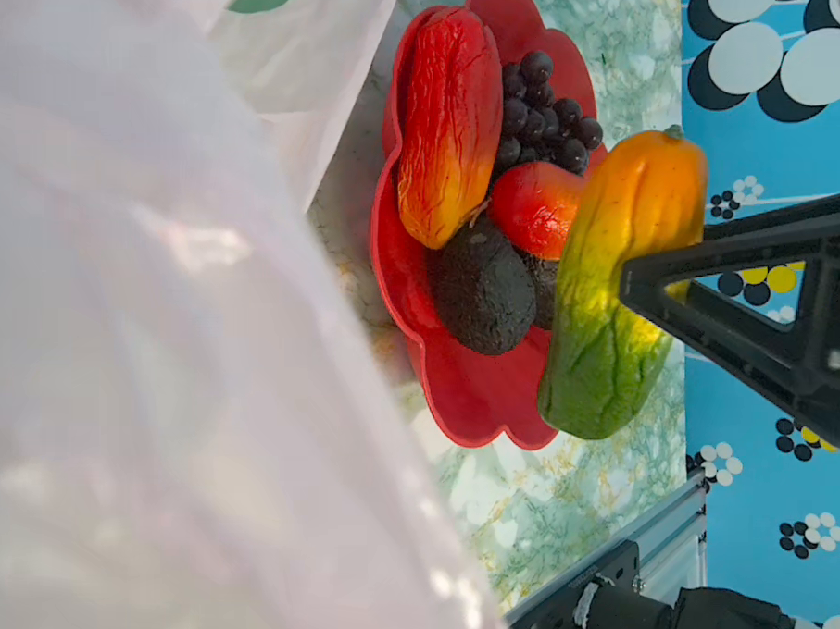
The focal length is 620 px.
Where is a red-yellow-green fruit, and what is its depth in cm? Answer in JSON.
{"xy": [451, 75], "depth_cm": 29.8}
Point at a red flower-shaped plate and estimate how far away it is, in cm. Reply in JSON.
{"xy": [482, 390], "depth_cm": 36.9}
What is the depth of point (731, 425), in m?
0.76
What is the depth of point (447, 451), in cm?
39.5
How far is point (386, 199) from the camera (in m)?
0.30
